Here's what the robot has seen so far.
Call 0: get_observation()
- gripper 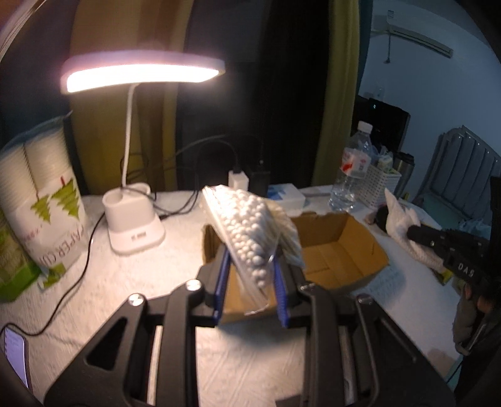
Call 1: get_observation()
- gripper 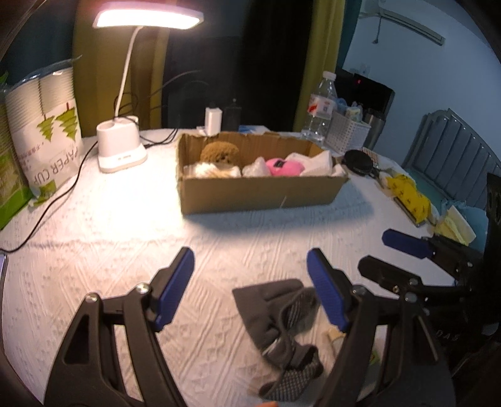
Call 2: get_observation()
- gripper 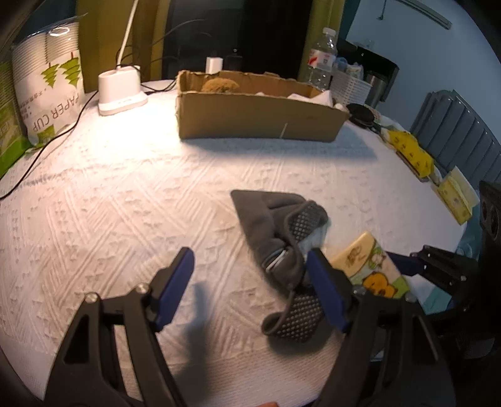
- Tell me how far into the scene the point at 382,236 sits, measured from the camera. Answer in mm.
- Roughly 185 mm.
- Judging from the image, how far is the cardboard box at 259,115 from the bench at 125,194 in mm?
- 184 mm or so.
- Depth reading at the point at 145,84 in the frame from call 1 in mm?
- The camera is 427 mm from the point at 145,84 in the frame from call 1.
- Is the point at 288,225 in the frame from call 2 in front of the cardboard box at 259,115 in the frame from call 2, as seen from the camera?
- yes
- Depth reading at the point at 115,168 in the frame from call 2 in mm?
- I'd say 178 mm.
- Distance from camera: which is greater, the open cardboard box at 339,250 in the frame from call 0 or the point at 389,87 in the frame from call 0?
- It's the point at 389,87 in the frame from call 0.
